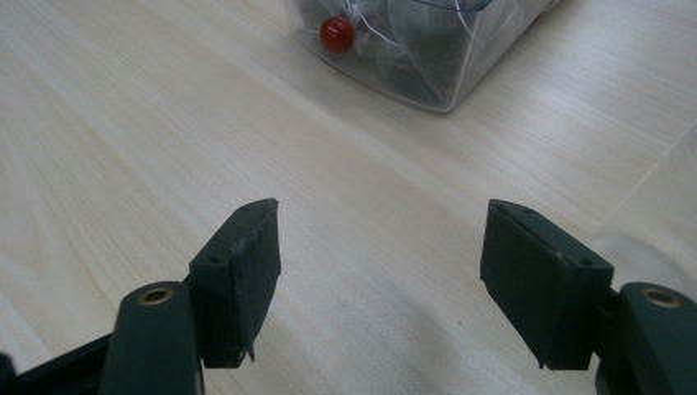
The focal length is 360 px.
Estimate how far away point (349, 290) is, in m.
0.135
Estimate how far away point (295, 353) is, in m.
0.122
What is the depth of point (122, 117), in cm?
17.9
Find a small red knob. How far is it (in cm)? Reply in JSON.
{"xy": [337, 28], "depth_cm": 16.8}
